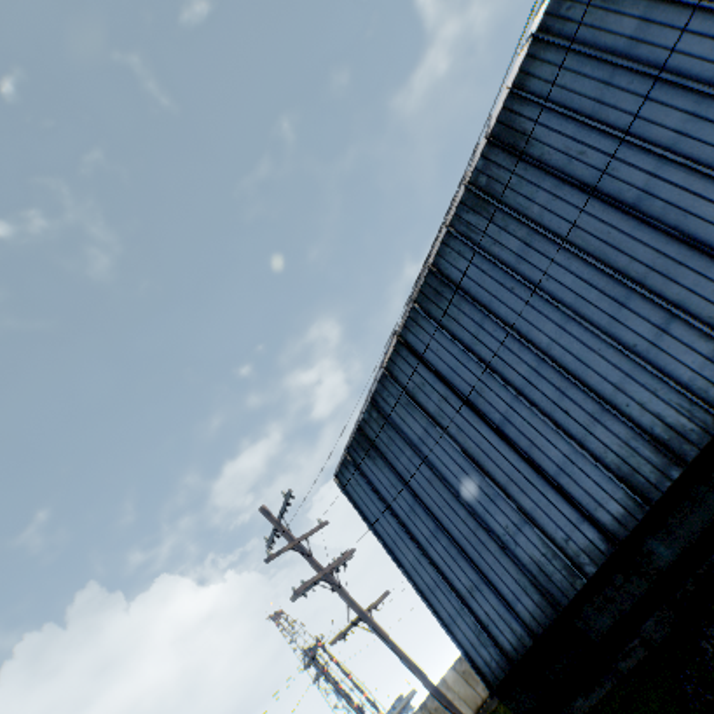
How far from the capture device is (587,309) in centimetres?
1470

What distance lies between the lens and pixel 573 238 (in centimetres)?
1488

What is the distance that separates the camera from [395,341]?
2162 cm

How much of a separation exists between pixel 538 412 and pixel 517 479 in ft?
7.39

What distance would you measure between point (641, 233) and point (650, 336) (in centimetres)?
251

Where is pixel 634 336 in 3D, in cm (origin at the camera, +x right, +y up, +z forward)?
(695, 51, 1382)

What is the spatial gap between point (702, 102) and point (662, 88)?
102 centimetres

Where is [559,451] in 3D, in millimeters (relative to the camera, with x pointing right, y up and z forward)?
(5740, -2650, 15583)

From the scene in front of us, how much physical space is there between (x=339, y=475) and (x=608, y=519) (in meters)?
11.5

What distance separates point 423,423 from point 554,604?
684cm

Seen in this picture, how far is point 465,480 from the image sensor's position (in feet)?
59.9

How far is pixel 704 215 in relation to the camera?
1248 centimetres

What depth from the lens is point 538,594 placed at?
16.4 metres

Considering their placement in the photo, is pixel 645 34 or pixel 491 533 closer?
pixel 645 34

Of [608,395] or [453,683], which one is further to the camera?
[453,683]

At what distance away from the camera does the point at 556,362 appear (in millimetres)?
15496

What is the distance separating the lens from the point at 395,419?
20600 mm

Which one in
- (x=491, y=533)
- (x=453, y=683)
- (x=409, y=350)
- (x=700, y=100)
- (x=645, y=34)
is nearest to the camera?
(x=700, y=100)

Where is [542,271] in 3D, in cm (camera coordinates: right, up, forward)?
(526, 239, 1565)

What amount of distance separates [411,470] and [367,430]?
2606mm

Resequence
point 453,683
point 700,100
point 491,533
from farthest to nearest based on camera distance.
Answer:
point 453,683 > point 491,533 > point 700,100

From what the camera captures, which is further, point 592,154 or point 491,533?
point 491,533

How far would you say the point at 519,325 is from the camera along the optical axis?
1632cm
